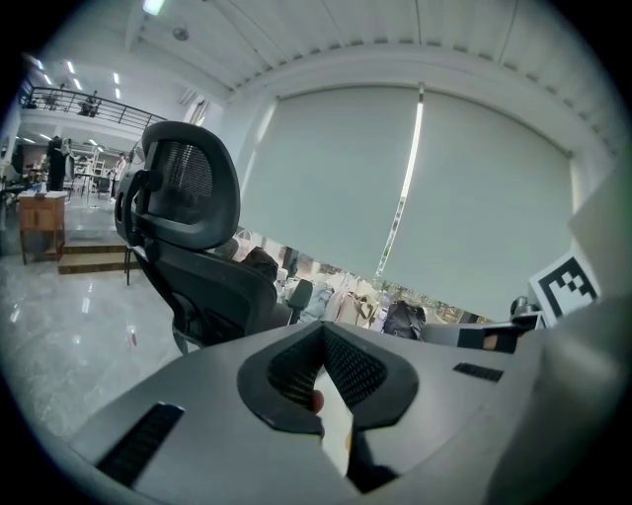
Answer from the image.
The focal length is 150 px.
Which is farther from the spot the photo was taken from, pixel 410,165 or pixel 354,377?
pixel 410,165
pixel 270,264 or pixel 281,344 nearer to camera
pixel 281,344
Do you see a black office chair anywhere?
yes
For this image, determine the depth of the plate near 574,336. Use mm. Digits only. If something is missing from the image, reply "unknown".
unknown
